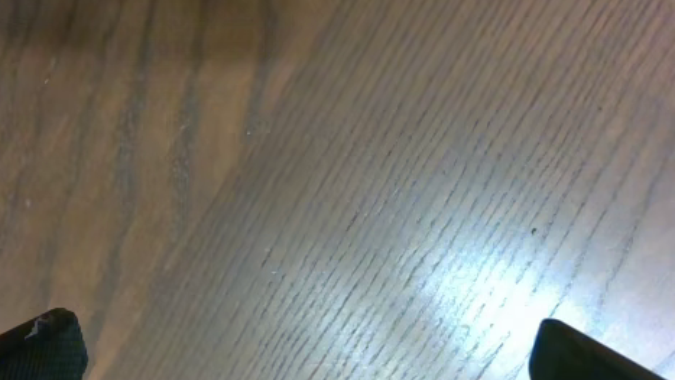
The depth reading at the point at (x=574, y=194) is 19.9 centimeters.
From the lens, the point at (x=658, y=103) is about 19.2 centimeters away.
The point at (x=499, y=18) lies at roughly 17.7 centimeters from the camera.
